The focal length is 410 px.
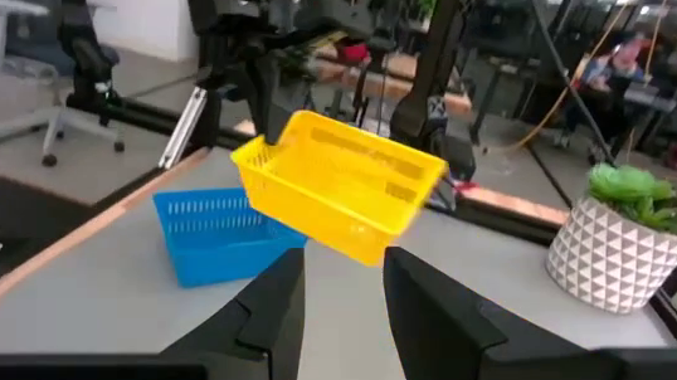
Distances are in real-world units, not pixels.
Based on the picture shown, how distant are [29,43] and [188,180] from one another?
79.57 inches

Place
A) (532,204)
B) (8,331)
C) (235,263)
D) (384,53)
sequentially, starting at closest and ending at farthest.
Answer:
(8,331), (235,263), (532,204), (384,53)

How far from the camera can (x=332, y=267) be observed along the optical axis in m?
0.488

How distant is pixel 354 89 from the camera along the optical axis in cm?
161.2

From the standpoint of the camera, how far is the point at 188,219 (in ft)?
1.541

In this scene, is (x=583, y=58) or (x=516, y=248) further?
(x=583, y=58)

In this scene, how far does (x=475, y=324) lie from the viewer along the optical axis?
6.8cm

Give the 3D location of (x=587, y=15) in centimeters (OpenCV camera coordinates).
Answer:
(224.2, -157.4, 384.8)

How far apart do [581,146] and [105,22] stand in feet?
16.510

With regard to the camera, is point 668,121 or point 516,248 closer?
point 516,248

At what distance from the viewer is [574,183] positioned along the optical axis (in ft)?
11.361

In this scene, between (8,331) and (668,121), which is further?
(668,121)

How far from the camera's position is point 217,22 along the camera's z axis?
320 mm

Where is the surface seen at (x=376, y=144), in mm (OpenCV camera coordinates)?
(32, -39, 352)

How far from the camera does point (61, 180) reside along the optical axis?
1.936 metres

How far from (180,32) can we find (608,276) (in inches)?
164.46

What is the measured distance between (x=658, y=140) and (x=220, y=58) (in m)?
4.771

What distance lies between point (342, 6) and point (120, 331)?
1.071 feet

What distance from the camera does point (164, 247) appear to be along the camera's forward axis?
0.449 metres

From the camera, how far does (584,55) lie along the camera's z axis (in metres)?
3.953

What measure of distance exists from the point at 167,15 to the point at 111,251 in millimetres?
4050

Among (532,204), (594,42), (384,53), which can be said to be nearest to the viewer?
(532,204)

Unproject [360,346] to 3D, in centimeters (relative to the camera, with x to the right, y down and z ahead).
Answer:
(2.1, 15.1, 39.2)
